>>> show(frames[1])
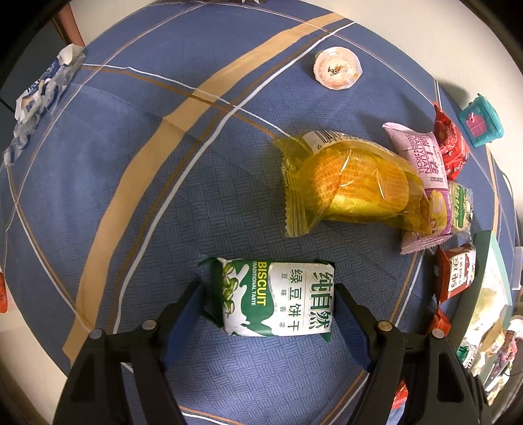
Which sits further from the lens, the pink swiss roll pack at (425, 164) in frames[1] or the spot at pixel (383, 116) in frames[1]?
the spot at pixel (383, 116) in frames[1]
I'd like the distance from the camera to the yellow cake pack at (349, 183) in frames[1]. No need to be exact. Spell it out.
nine centimetres
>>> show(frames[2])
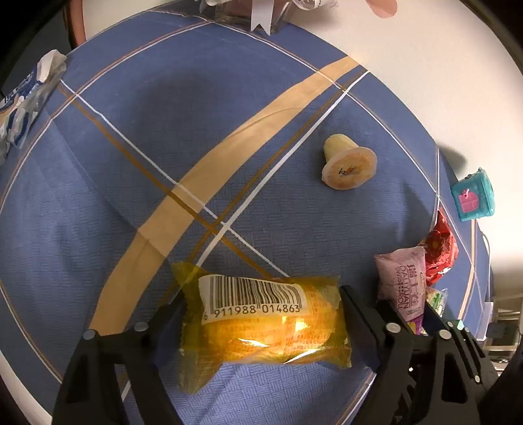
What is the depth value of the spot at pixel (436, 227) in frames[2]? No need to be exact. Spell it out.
fifteen centimetres
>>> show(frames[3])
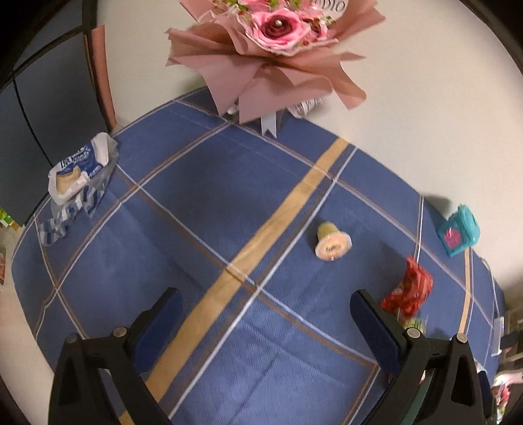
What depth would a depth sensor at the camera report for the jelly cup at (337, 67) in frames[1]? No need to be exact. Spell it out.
thirteen centimetres
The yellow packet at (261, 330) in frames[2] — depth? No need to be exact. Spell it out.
eight centimetres
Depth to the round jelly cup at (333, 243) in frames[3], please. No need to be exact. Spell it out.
twenty-three centimetres
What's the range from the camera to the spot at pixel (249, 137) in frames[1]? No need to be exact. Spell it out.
thirteen centimetres
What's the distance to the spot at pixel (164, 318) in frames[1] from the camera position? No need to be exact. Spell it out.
seven centimetres
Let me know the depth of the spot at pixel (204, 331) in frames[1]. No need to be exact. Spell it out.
eleven centimetres
